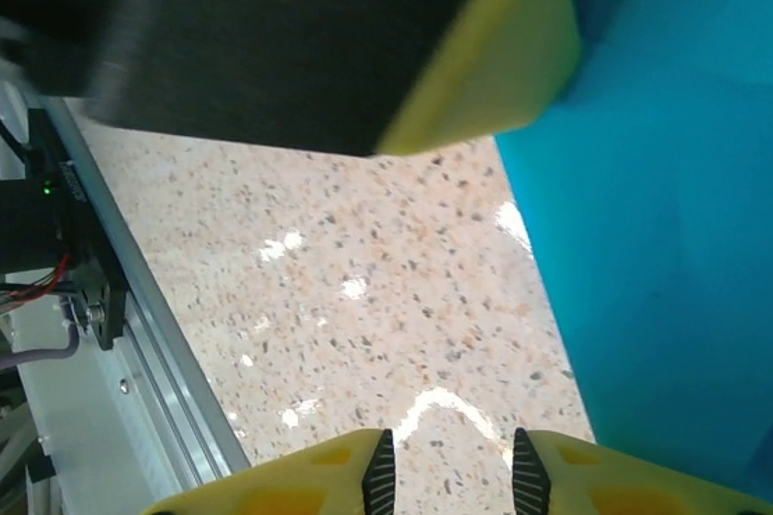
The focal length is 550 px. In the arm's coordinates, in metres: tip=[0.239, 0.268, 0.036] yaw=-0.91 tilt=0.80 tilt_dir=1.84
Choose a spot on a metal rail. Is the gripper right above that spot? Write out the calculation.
Metal rail: at (130, 334)
Spot straight below the gripper: (553, 397)
Offset right in the image ≈ -0.317 m
Offset up in the image ≈ -0.060 m (as if seen from straight overhead; perspective puts the point's pixel above the landing spot)
Image right, in the arm's axes = (cos(yaw), sin(yaw)) = (cos(-0.91), sin(-0.91)) = (0.614, -0.790)
Image up, in the arm's axes = (-sin(yaw), cos(yaw)) = (0.790, 0.614)
Move = offset right * image right + offset up * image up = -0.317 * (0.614, -0.790) + (-0.060) * (0.790, 0.614) = (-0.242, 0.214) m
Target = tip + move = (0.239, 0.268) + (-0.242, 0.214) = (-0.003, 0.482) m
Length of the move = sqrt((-0.242)^2 + 0.214^2) = 0.323 m
Lined up (within 0.02 m)? 0.323 >= 0.02, so no
